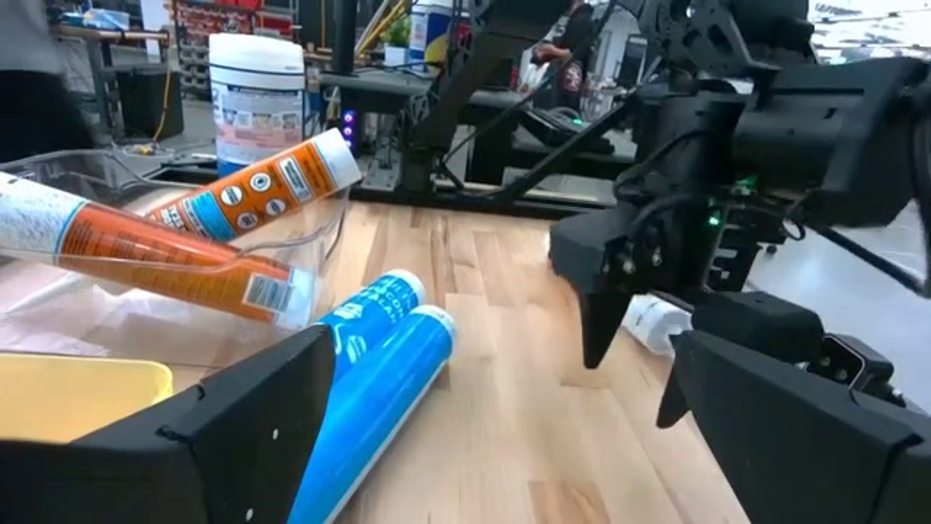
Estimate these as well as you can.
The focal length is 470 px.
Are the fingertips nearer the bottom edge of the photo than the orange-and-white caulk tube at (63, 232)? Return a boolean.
true
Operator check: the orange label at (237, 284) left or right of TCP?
left
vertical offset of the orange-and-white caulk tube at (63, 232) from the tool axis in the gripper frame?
down: 0.9 inches
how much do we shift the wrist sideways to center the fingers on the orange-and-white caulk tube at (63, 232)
left: 10.3 inches
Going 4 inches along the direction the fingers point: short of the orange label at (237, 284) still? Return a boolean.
true
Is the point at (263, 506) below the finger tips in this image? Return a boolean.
true
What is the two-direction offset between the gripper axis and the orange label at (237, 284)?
left: 6.6 inches, down: 2.6 inches
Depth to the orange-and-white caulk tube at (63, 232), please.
11.4 inches
